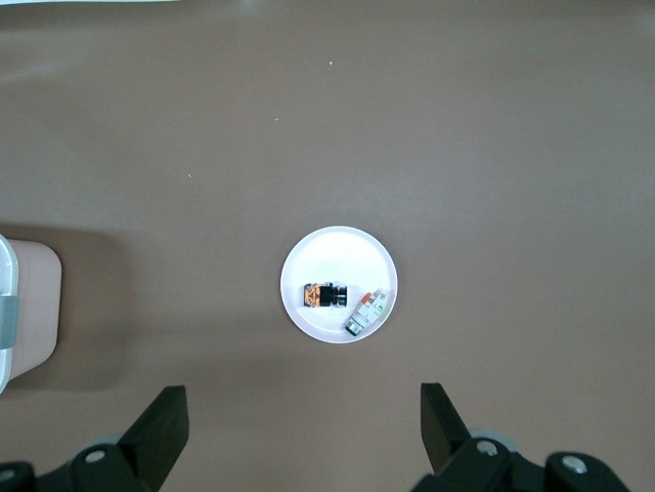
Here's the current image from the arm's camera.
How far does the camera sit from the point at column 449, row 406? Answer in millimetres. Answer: ~128 millimetres
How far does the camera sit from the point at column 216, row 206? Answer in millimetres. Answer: ~639 millimetres
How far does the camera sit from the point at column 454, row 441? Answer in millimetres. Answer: ~113 millimetres
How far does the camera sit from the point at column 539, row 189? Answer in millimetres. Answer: ~650 millimetres
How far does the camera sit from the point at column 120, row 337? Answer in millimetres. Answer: ~634 millimetres
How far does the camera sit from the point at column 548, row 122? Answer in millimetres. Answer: ~651 millimetres
